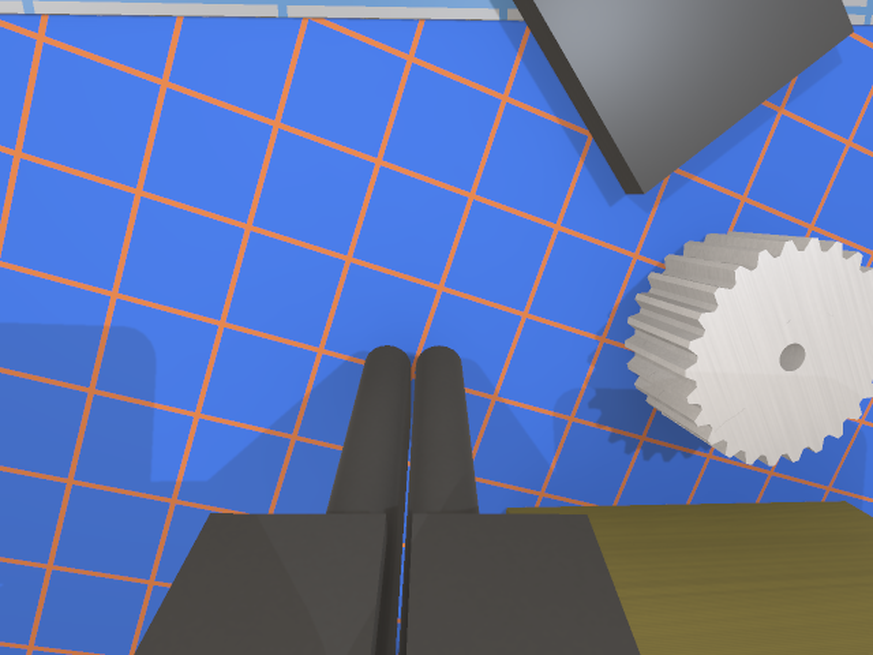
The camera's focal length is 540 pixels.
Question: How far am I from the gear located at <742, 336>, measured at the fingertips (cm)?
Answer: Roughly 6.4cm.

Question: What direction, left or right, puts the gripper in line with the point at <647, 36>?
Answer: Right.

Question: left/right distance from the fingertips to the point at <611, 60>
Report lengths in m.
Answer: Right 0.037m.

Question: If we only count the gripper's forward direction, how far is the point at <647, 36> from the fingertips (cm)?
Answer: Roughly 1.6cm.

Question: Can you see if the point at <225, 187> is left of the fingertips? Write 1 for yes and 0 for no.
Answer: 1

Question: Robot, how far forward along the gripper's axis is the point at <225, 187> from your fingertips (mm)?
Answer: Roughly 6mm.

